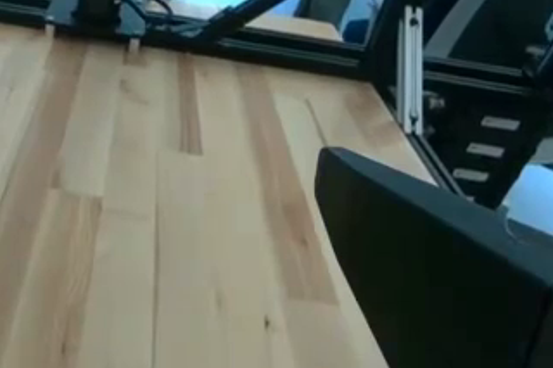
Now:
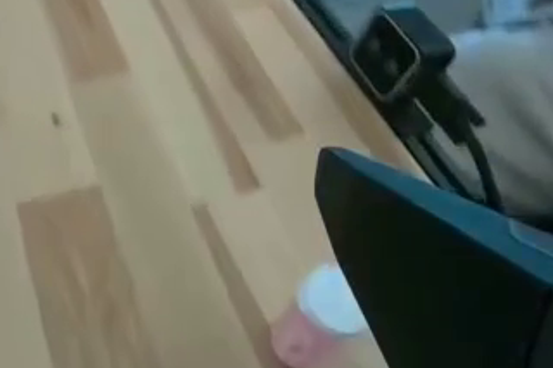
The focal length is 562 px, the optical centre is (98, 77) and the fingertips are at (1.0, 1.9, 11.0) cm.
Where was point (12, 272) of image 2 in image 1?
out of view
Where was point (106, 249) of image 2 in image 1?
out of view
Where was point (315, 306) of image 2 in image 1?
out of view
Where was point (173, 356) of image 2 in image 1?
out of view
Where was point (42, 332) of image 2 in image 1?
out of view
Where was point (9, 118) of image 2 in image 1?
[227, 308]
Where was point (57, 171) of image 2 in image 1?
out of view
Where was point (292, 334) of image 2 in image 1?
out of view
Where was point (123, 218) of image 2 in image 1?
out of view
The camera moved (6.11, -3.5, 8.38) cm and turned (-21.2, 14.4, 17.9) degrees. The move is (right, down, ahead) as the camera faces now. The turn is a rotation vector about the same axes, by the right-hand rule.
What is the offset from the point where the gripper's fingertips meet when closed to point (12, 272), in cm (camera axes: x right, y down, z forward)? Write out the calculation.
Match in image 1: out of view, so can't triangulate
Depth by eye ≈ 27.5 cm
Right of the camera = (x − centre x) × depth / focal length = (12 − 98) × 27.5 / 562 = -4.2 cm
Down from the camera = (y − centre y) × depth / focal length = (272 − 77) × 27.5 / 562 = 9.5 cm
From the fingertips = (right, down, depth) − fingertips = (-4.2, 9.5, 27.5) − (1.0, 1.9, 11.0) = (-5.2, 7.6, 16.5) cm
Would the fingertips close on that exact spot? no
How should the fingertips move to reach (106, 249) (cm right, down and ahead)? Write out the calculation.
Match in image 1: out of view, so can't triangulate
Depth by eye ≈ 28.5 cm
Right of the camera = (x − centre x) × depth / focal length = (106 − 98) × 28.5 / 562 = 0.4 cm
Down from the camera = (y − centre y) × depth / focal length = (249 − 77) × 28.5 / 562 = 8.7 cm
From the fingertips = (right, down, depth) − fingertips = (0.4, 8.7, 28.5) − (1.0, 1.9, 11.0) = (-0.6, 6.8, 17.5) cm
Would the fingertips close on that exact spot? no
